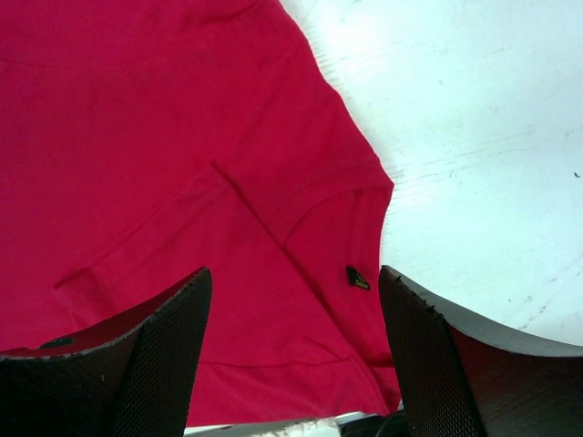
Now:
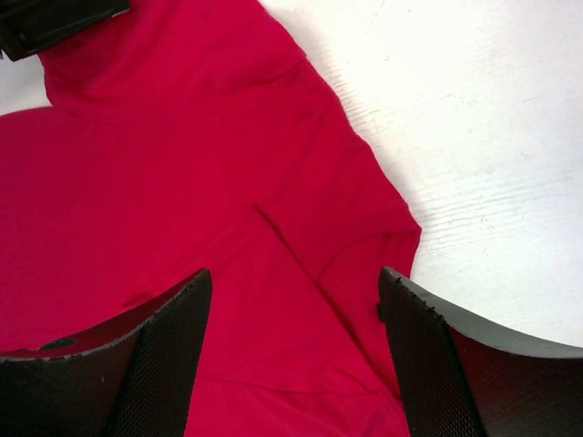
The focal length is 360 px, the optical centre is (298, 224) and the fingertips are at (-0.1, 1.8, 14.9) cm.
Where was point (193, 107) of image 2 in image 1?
[137, 47]
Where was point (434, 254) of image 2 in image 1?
[404, 212]
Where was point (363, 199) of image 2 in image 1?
[334, 154]
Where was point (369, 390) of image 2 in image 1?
[340, 357]
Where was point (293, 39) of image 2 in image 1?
out of view
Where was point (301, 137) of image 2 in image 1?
[265, 84]
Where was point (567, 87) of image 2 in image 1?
[533, 39]
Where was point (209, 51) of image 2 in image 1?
out of view
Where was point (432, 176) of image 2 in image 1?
[403, 129]
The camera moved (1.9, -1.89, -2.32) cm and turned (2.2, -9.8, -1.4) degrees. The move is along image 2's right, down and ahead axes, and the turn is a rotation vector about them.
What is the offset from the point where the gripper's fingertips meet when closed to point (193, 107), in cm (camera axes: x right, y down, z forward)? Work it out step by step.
In image 1: (137, 47)
Lens distortion: small
With the camera's turn undone = (137, 47) rotated by (-2.2, 9.8, 1.4) degrees = (212, 70)
Disparity in y = 70 - 107 = -37 px
Pixels from centre = 70 - 224 = -154 px
Depth = (focal length × move down - pixels from centre × move ahead) / disparity = (360 × (-1.89) - (-154) × (-2.32)) / (-37) = (-680.4 - 357.28) / (-37) = -1037.68 / (-37) = 28.0 cm
Right of the camera = (x - centre x) × depth / focal length = (193 - 298) × 28.0 / 360 = -8.2 cm
Down from the camera = (y - centre y) × depth / focal length = (107 - 224) × 28.0 / 360 = -9.1 cm
From the fingertips = (right, down, depth) - fingertips = (-8.2, -9.1, 28.0) - (-0.1, 1.8, 14.9) = (-8.1, -10.9, 13.1) cm
Between the fingers? no
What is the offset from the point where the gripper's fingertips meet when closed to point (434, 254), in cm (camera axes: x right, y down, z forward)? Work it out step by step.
In image 1: (404, 212)
Lens distortion: small
With the camera's turn undone = (404, 212) rotated by (-2.2, 9.8, 1.4) degrees = (475, 229)
Disparity in x = 475 - 434 = 41 px
Pixels from centre = 475 - 298 = 177 px
Depth = (focal length × move right - pixels from centre × move ahead) / disparity = (360 × 1.9 - 177 × (-2.32)) / 41 = (684 - (-410.64)) / 41 = 1094.64 / 41 = 26.7 cm
Right of the camera = (x - centre x) × depth / focal length = (434 - 298) × 26.7 / 360 = 10.1 cm
Down from the camera = (y - centre y) × depth / focal length = (254 - 224) × 26.7 / 360 = 2.2 cm
From the fingertips = (right, down, depth) - fingertips = (10.1, 2.2, 26.7) - (-0.1, 1.8, 14.9) = (10.2, 0.4, 11.8) cm
Between the fingers? no
